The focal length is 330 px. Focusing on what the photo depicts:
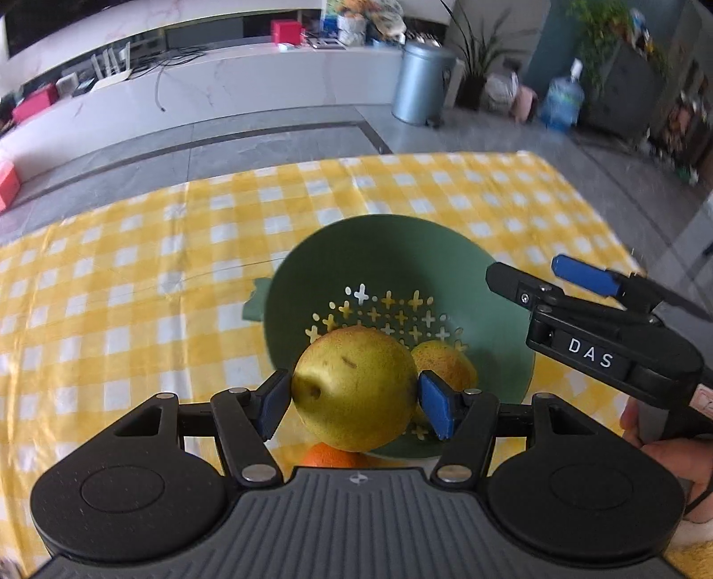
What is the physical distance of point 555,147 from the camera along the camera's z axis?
1.650 metres

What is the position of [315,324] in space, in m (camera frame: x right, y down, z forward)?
(-0.037, 0.024, 0.290)

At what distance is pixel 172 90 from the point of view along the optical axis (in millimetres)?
1072

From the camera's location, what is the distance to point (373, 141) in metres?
1.280

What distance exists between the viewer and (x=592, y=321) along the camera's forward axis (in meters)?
0.116

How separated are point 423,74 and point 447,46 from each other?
0.627m

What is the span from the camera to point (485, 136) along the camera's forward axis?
4.928ft

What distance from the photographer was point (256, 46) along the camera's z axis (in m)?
1.193

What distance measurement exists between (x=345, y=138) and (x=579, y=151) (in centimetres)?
166.5

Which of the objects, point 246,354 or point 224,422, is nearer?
point 224,422

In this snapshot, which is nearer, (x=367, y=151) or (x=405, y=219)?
(x=405, y=219)

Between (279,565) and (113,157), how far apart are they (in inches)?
63.80

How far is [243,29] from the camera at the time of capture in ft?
3.868

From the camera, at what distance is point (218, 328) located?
28.0cm

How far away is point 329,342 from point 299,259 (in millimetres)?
119

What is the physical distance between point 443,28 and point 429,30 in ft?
0.304

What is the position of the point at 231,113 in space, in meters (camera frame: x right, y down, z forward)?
(-0.586, -0.852, 1.294)

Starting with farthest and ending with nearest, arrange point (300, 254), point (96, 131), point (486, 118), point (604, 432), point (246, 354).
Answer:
point (486, 118) → point (96, 131) → point (246, 354) → point (300, 254) → point (604, 432)

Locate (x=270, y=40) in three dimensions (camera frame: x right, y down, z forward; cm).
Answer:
(-43.9, -129.4, 126.1)

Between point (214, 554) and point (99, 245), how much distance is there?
16.47 inches

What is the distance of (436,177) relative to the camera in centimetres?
45.9

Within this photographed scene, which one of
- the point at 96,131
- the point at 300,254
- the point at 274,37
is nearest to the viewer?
the point at 300,254
